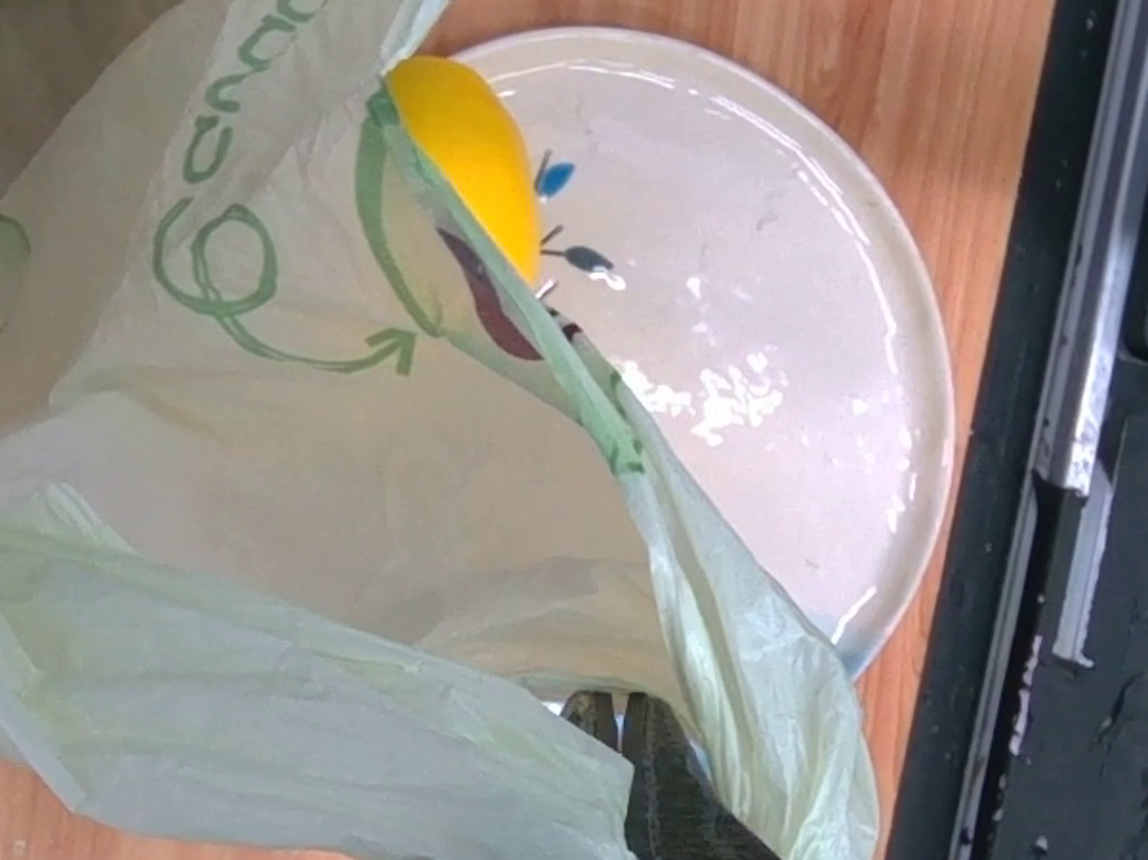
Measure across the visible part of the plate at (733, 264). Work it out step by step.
Real span ≈ 18.2 cm
Edges: (540, 30), (940, 520)
Apparent span = √((940 − 540)² + (520 − 30)²) = 633 px
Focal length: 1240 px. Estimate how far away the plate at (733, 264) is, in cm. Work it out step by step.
Depth = focal length × real span / apparent span = 1240 × 18.2 / 633 = 35.7 cm
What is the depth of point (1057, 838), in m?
0.418
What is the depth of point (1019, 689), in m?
0.411
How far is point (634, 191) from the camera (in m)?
0.341
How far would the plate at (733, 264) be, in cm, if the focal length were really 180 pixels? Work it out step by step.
Depth = focal length × real span / apparent span = 180 × 18.2 / 633 = 5.2 cm
